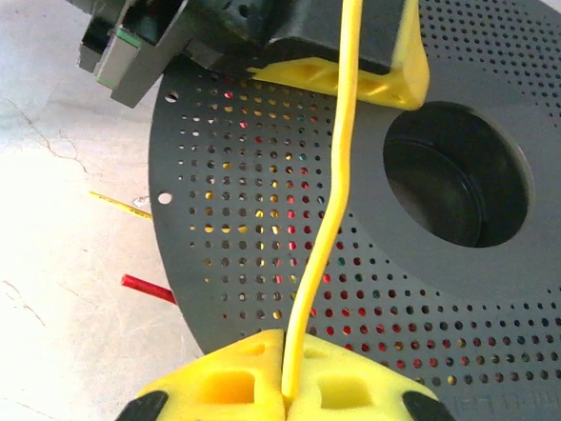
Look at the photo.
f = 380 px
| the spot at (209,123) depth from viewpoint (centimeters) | 11 |
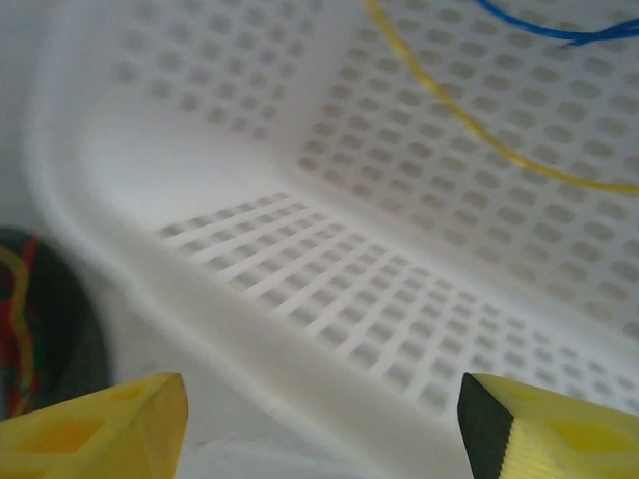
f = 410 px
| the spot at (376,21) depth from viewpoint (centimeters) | 19 |
